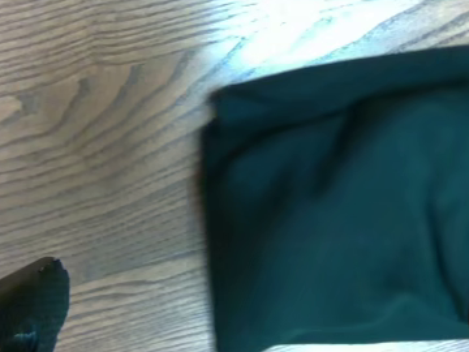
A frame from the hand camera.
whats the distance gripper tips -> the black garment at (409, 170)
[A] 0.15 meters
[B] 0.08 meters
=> A
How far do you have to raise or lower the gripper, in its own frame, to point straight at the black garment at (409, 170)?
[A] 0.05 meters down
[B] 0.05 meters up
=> A
